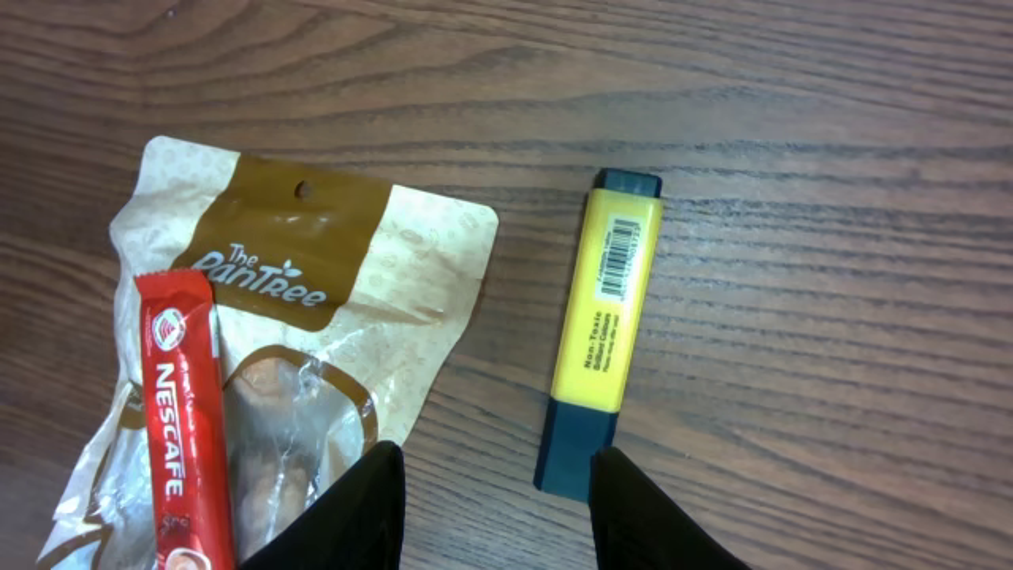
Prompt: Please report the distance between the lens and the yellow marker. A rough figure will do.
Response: ~17cm

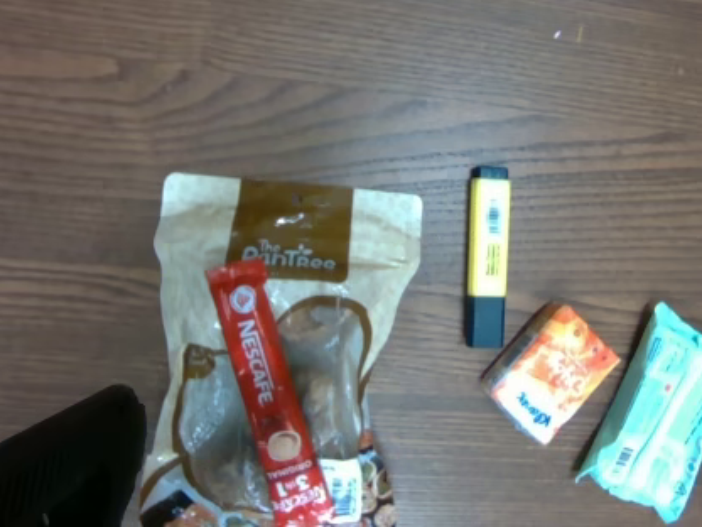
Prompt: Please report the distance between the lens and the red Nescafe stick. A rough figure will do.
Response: ~31cm

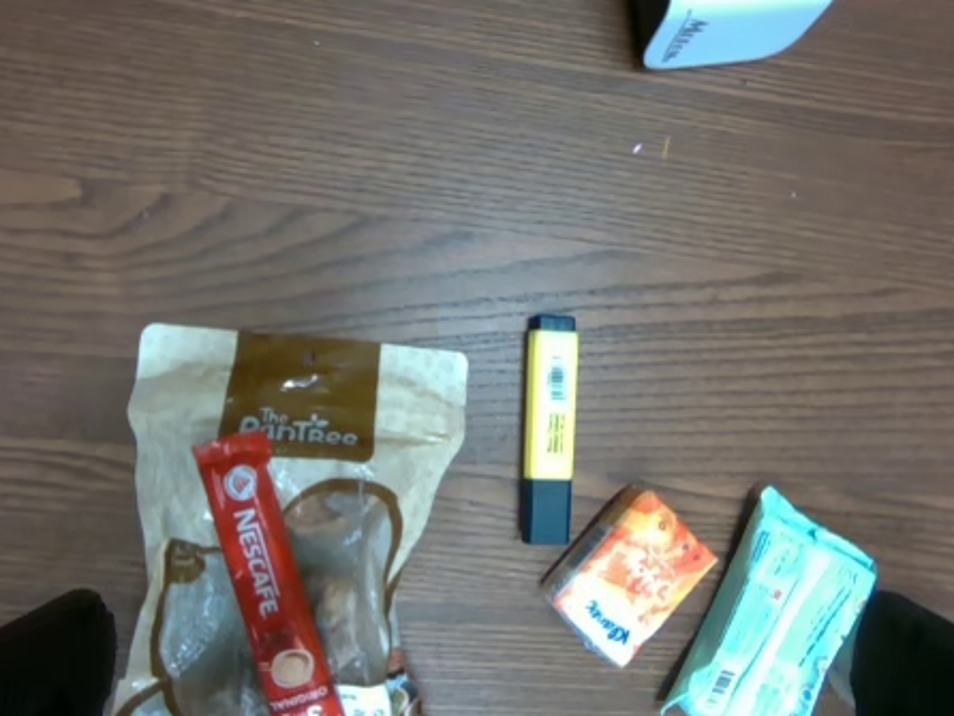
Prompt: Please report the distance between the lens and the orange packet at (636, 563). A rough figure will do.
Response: ~35cm

